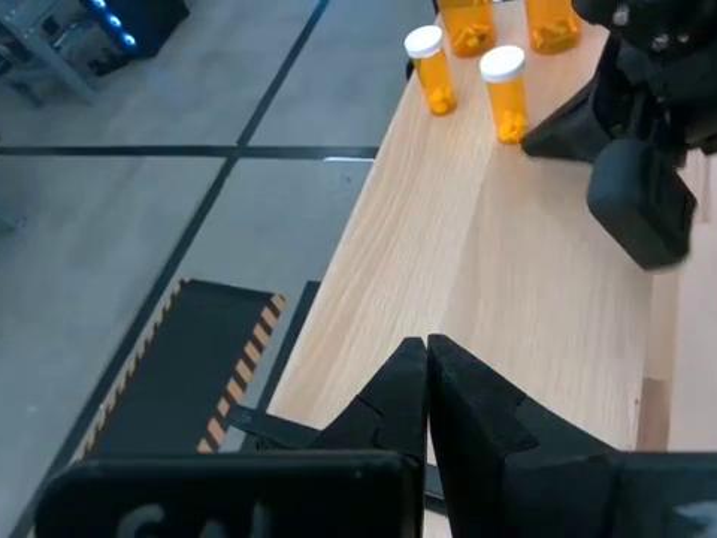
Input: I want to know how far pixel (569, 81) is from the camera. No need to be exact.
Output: 0.3 metres.
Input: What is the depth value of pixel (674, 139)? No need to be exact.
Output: 0.2 metres.
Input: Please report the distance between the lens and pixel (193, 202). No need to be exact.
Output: 2.1 metres.
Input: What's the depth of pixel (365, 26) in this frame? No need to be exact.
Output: 2.4 metres.
